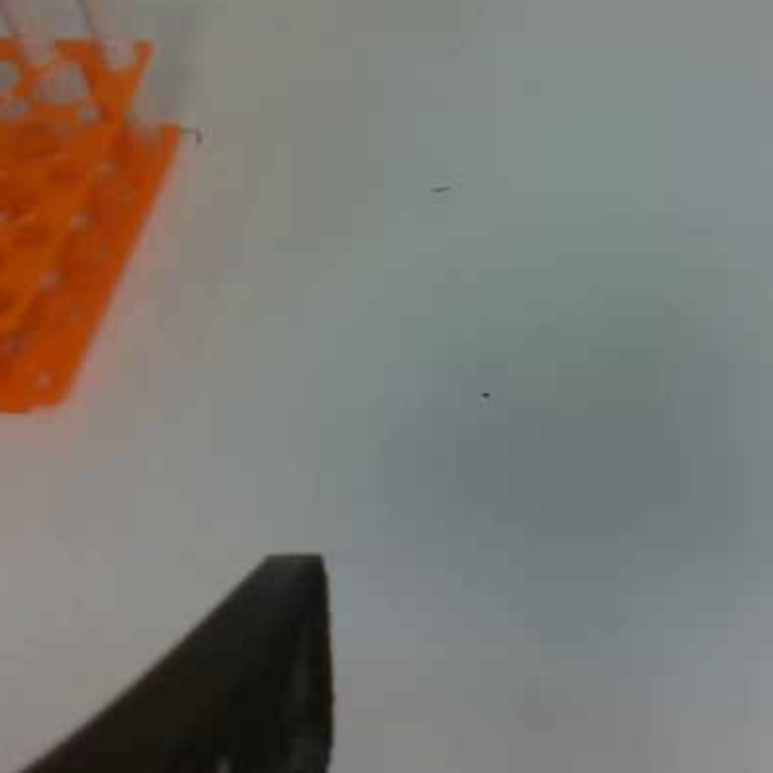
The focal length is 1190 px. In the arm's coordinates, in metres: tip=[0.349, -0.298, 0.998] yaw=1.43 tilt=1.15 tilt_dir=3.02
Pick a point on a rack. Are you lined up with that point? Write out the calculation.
Rack: at (12, 235)
Going straight down, the gripper lands: below the image
Gap right in the image ≈ -0.196 m
Gap up in the image ≈ 0.272 m
Image right, in the arm's axes = (cos(yaw), sin(yaw)) = (cos(1.43), sin(1.43)) = (0.140, 0.990)
Image up, in the arm's axes = (-sin(yaw), cos(yaw)) = (-0.990, 0.140)
Move = gap right × image right + gap up × image up = -0.196 × (0.140, 0.990) + 0.272 × (-0.990, 0.140) = (-0.297, -0.156) m
New position = tip + move = (0.349, -0.298) + (-0.297, -0.156) = (0.052, -0.454) m
Distance to move = √((-0.297)² + (-0.156)²) = 0.335 m
Lined up (within 0.02 m)? 0.335 ≥ 0.02, so no
